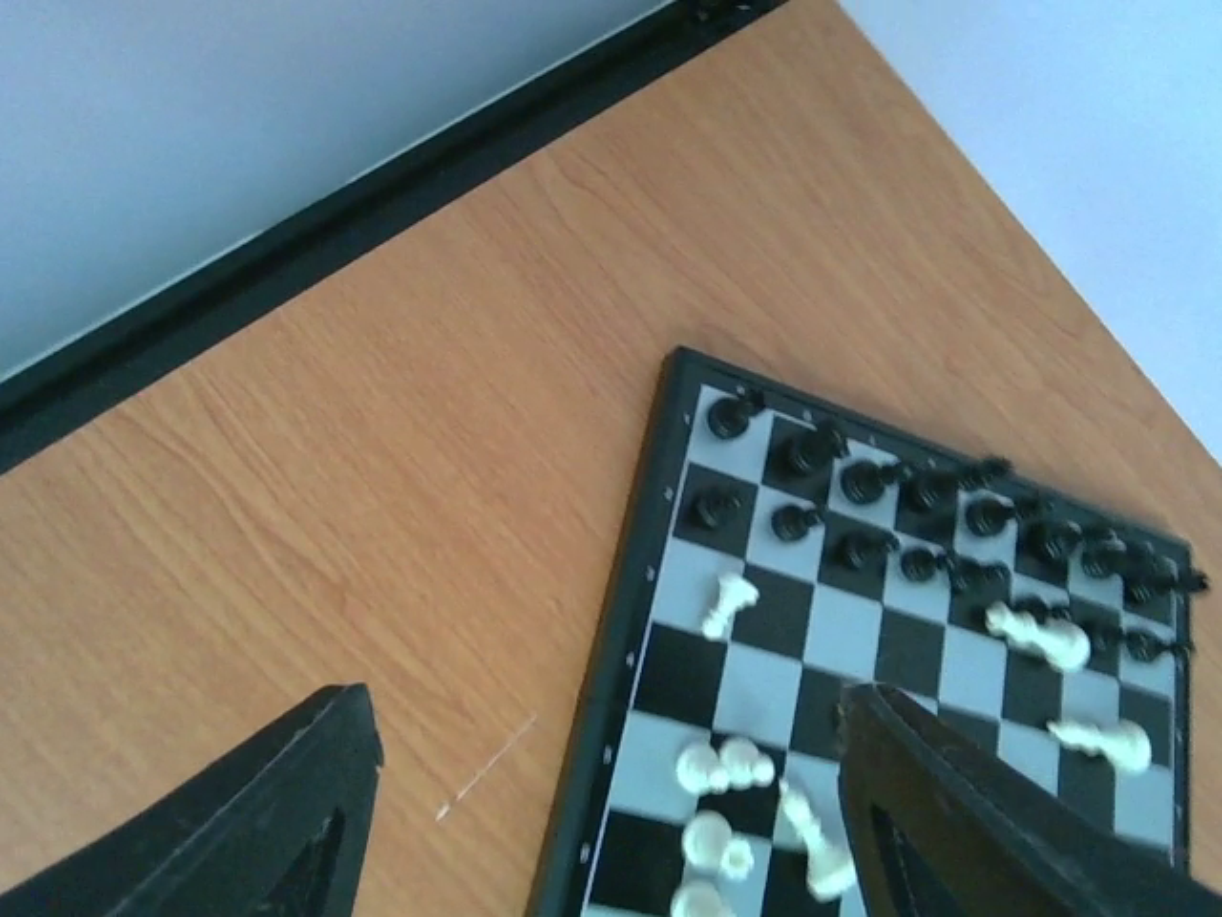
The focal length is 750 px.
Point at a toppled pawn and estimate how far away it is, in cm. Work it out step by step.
Position in the image: (1121, 744)
Opposite edges: (1062, 746), (1150, 746)
Size in the image = 1150 - 1062 = 88 px
True size ≈ 3.6 cm
Distance = focal length * true size / size in the image = 750 * 3.6 / 88 = 30.7 cm
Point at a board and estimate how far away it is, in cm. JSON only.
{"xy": [829, 625], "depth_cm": 29.3}
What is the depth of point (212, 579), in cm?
24.9
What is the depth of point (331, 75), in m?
0.276
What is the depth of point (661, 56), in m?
0.384
